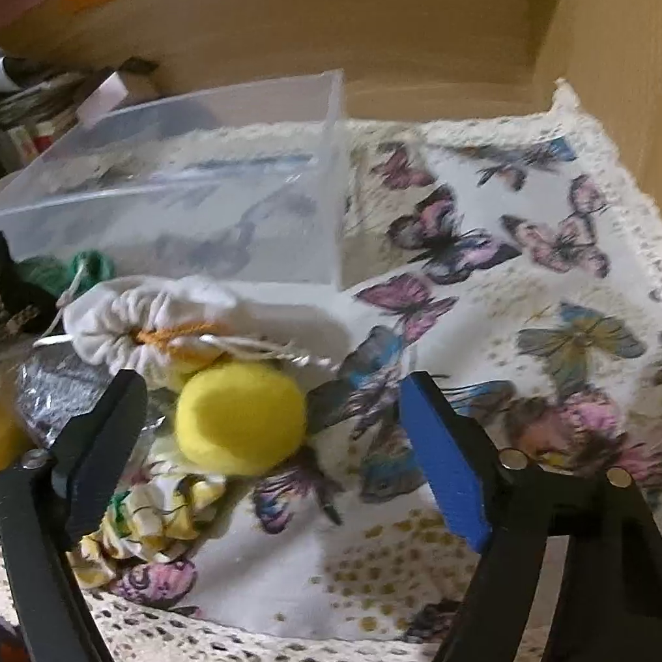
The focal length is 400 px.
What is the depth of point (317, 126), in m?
0.330
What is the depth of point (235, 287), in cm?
23.5
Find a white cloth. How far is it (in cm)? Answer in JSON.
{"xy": [106, 318], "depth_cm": 14.1}
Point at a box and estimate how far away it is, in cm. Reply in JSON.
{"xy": [225, 184], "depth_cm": 18.7}
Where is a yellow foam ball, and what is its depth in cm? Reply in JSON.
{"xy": [240, 419], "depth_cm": 13.1}
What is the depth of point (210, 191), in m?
0.192
